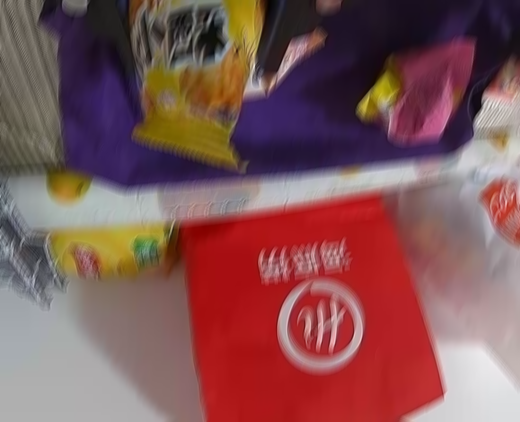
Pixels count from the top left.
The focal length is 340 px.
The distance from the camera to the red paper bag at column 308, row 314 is 295 mm.
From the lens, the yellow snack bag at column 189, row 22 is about 72 mm away.
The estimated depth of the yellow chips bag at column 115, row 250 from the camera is 324 mm.
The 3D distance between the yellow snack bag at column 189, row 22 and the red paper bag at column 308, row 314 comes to 270 mm.
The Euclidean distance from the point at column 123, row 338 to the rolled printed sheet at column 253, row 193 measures 234 mm.
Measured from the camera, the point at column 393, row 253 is 347 mm away.
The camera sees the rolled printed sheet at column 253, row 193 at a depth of 283 mm.
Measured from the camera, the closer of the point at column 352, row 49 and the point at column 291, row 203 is the point at column 352, row 49.
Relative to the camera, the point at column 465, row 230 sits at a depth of 339 mm.
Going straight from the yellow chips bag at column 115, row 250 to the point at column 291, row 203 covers 182 mm.
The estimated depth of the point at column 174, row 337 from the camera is 368 mm.
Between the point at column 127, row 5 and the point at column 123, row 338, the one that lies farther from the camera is the point at column 123, row 338.
